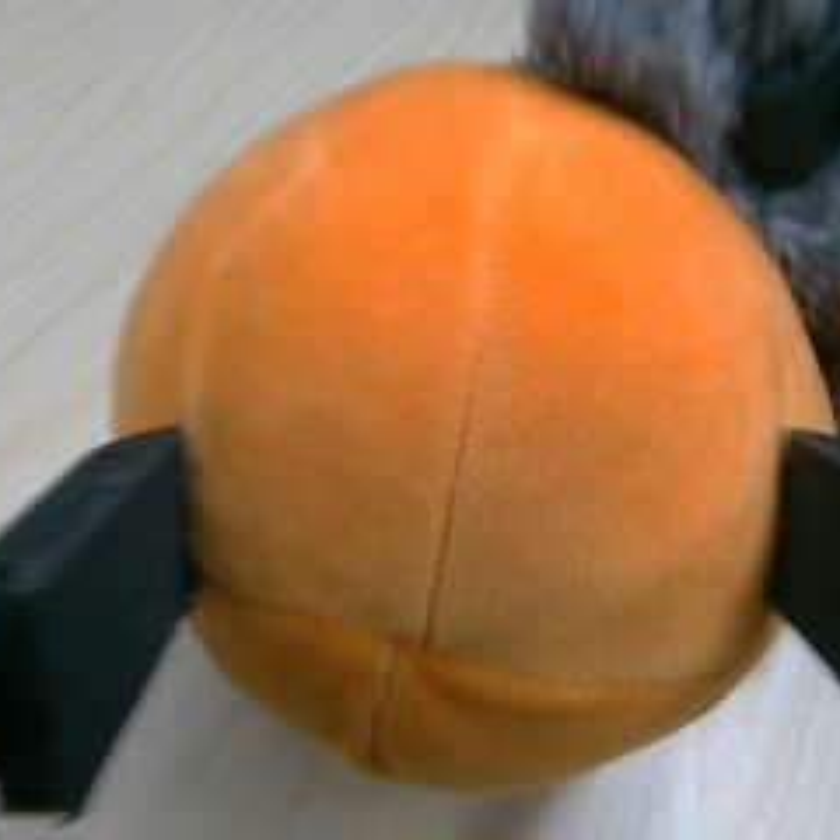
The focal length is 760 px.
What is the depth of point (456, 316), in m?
0.08
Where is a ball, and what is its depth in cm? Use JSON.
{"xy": [456, 421], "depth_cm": 7.9}
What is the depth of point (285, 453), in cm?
8.3
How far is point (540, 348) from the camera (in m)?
0.08
